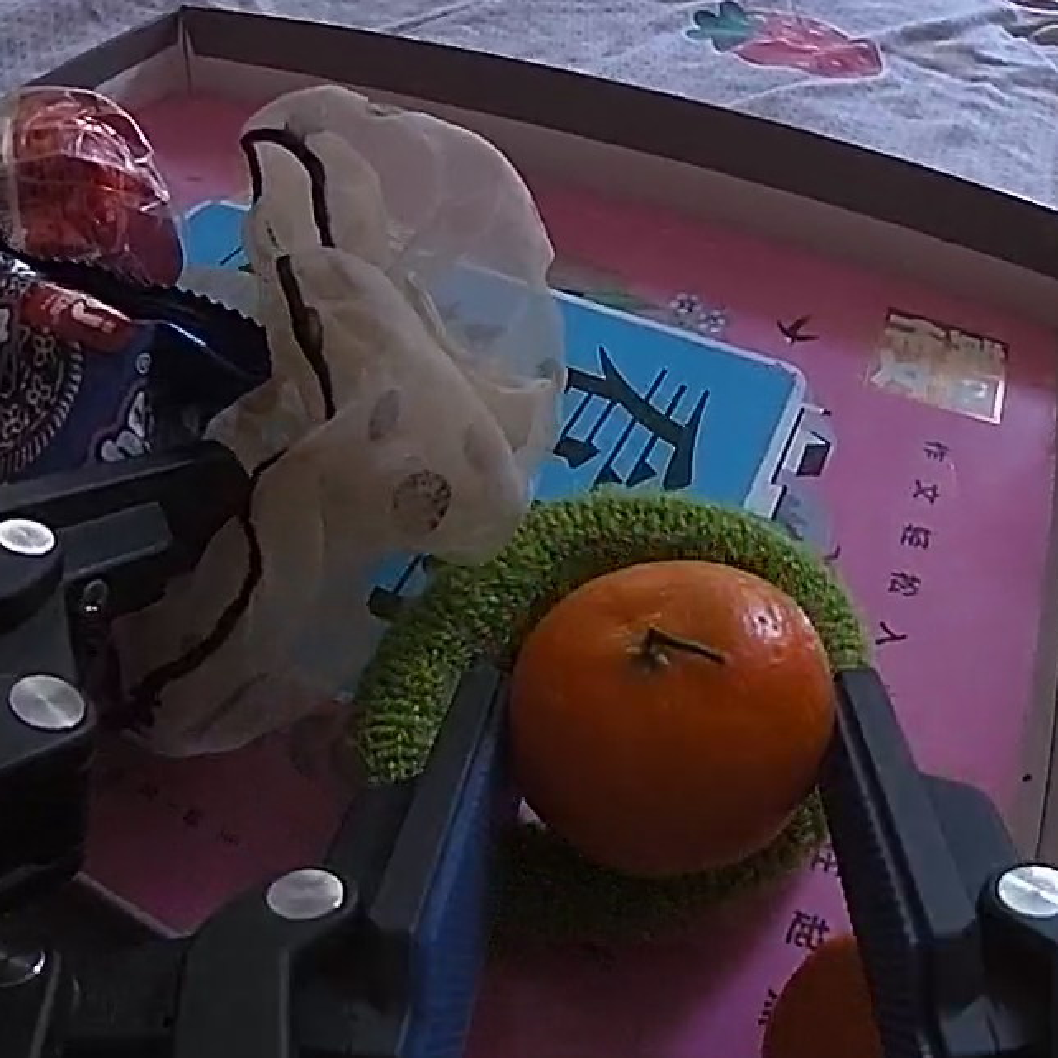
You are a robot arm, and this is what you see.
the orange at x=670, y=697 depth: 10.1 cm
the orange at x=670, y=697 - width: 3.4 cm
